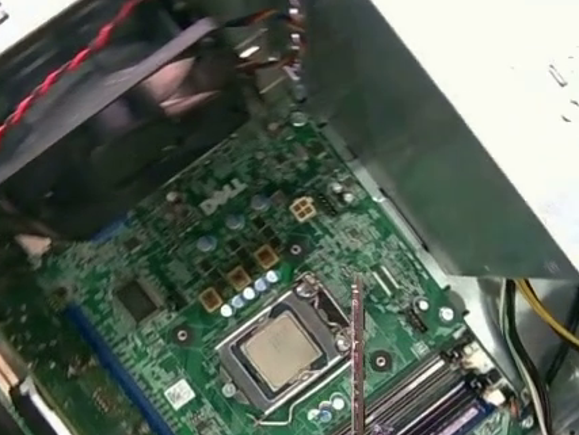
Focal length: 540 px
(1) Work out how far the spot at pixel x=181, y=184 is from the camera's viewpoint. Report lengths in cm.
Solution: 29.5 centimetres
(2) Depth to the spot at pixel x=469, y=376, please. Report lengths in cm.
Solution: 27.1 centimetres
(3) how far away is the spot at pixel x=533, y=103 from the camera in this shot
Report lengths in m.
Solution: 0.149 metres
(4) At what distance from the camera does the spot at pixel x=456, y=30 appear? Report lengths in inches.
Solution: 6.0 inches
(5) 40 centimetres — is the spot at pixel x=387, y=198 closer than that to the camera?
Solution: yes
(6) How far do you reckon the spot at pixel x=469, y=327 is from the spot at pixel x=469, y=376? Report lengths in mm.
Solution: 26 millimetres
